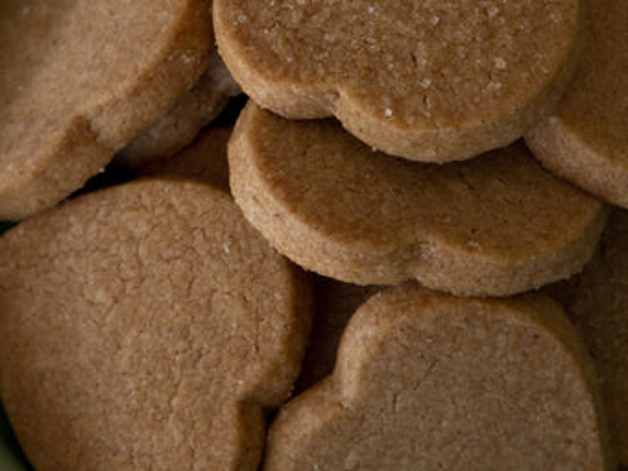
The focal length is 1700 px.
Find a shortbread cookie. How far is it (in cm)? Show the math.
Pixel: (409, 211)
Edge pixels: (231, 174), (593, 248)
Size in pixels = sqrt((593 - 231)^2 + (248 - 174)^2) = 369 px
True size: about 5.7 cm
Depth = focal length * true size / size in pixels = 1700 * 5.7 / 369 = 26.3 cm
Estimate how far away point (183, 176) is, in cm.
29.3
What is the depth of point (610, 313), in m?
0.28
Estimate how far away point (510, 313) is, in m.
0.26
